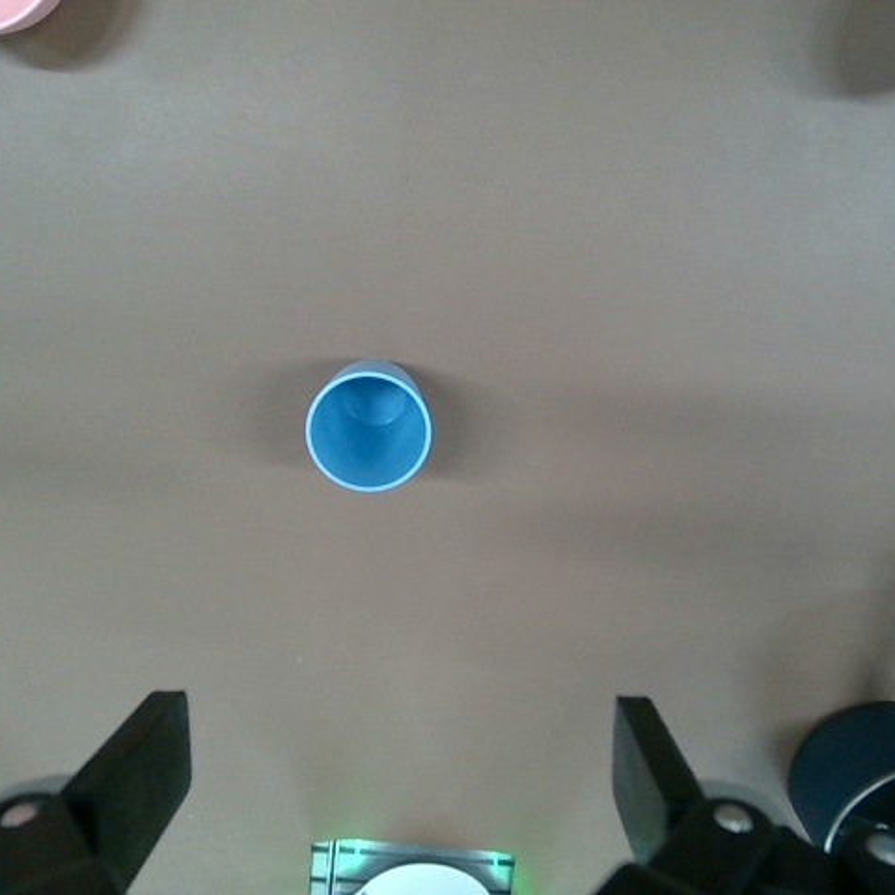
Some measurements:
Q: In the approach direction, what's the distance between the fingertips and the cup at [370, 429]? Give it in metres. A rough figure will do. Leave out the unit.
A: 0.39
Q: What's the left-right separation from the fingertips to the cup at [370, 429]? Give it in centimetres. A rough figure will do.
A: left by 5
